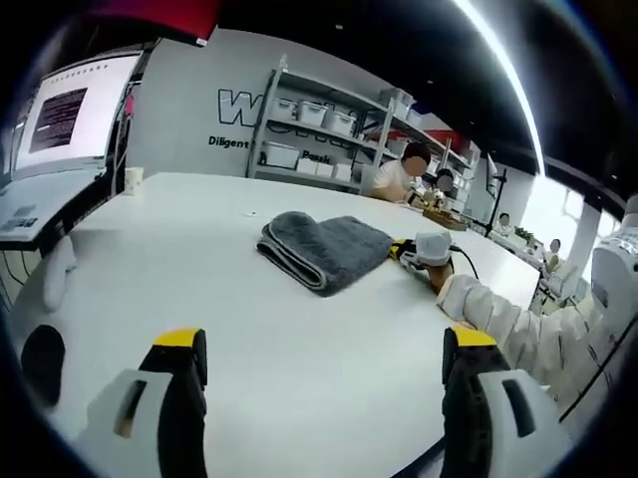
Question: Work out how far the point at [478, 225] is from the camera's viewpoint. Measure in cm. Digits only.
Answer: 184.3

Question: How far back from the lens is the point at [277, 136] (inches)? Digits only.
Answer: 101.4

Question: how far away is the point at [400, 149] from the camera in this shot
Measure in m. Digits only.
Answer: 2.936

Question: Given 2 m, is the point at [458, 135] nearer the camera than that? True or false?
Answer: False

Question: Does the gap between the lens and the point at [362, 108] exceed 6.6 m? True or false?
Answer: False

